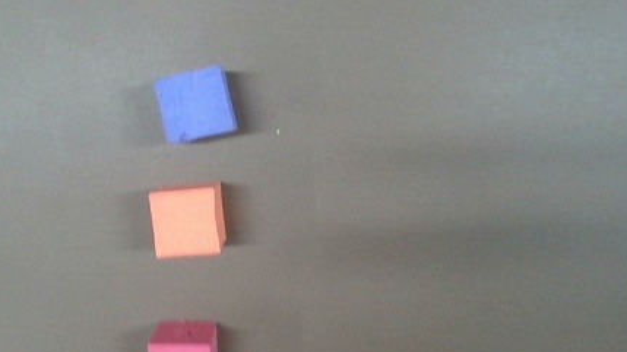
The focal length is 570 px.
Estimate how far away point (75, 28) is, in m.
0.554
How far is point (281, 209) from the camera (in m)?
0.571
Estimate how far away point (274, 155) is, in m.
0.564
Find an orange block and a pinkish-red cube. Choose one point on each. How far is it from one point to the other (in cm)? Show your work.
Orange block: at (187, 215), depth ≈ 51.1 cm
Pinkish-red cube: at (180, 346), depth ≈ 53.3 cm
Gap across the image ≈ 12.5 cm
Depth gap = 53.3 - 51.1 = 2.2 cm
Straight-line distance = √(gap across the image² + depth gap²) = √(12.5² + 2.2²) = 12.7 cm
